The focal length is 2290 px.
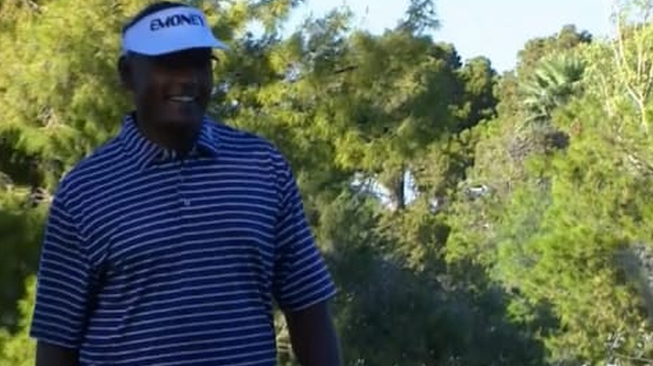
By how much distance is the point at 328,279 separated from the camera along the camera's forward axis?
5734 mm

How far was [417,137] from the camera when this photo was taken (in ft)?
86.3

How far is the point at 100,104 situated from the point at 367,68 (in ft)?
13.7

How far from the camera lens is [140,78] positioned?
216 inches

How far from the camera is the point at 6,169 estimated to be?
24.7 m

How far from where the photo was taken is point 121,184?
17.8ft

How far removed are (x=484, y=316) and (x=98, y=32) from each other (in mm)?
8905

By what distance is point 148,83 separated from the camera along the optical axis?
17.9 ft

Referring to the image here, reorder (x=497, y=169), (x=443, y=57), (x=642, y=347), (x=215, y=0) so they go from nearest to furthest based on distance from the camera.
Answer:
(x=215, y=0), (x=443, y=57), (x=642, y=347), (x=497, y=169)

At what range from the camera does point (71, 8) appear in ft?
73.1

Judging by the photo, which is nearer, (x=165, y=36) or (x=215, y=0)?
(x=165, y=36)

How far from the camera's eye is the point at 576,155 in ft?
154

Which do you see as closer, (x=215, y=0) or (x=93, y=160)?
(x=93, y=160)

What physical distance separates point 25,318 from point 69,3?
3.38m

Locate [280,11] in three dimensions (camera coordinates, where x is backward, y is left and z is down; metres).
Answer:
(-24.06, 0.49, -1.80)

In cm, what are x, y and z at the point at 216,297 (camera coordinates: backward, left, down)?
(-534, 26, 27)

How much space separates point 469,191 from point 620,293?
94.4 ft

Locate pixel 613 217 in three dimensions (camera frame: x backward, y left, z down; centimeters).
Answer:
(-4646, -581, 70)

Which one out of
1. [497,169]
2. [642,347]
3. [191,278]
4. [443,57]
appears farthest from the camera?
[497,169]

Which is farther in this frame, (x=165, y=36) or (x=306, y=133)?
(x=306, y=133)

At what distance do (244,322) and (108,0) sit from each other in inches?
676

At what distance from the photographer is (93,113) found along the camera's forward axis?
73.0ft

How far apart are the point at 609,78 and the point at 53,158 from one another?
3090 cm
